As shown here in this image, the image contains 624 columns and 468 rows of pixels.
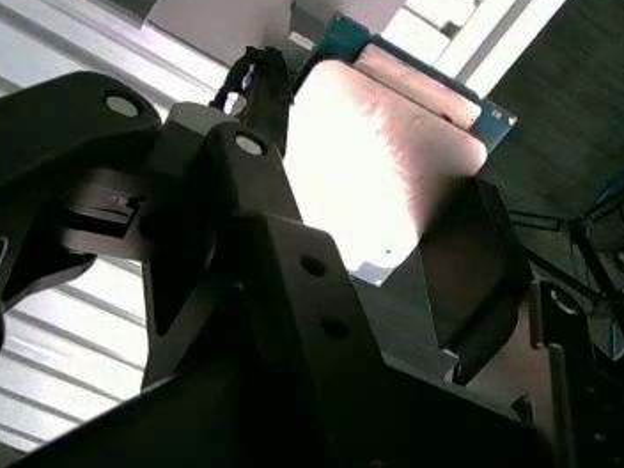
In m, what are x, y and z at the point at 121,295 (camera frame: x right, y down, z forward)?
(-0.128, 0.041, 0.476)

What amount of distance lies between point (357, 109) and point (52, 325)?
408mm

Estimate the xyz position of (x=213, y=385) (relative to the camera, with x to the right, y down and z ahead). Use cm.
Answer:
(-1.1, 1.7, 7.9)

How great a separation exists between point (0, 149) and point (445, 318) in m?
0.09

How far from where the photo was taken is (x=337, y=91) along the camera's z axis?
5.44 inches

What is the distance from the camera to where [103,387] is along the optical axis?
529 millimetres

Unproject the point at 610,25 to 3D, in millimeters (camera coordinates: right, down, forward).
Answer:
(525, -366, 1203)

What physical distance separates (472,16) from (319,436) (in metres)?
0.34

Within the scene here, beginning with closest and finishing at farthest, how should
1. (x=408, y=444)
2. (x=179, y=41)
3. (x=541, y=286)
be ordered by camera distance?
1. (x=408, y=444)
2. (x=541, y=286)
3. (x=179, y=41)

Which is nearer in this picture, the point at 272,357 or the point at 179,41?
the point at 272,357

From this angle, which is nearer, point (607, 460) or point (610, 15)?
point (607, 460)

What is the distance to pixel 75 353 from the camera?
1.667ft

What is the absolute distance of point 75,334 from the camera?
1.632 ft

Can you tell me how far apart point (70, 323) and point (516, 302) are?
421mm

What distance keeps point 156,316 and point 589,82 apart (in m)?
1.31

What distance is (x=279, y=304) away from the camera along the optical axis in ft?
0.27

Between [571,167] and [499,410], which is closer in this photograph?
[499,410]

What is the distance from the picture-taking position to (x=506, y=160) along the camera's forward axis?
1365mm

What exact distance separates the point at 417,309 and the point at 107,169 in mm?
1526

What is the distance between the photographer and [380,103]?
140 millimetres

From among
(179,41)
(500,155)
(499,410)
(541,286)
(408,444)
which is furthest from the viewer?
(500,155)

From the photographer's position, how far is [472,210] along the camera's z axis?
0.487 ft

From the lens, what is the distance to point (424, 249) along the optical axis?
160mm
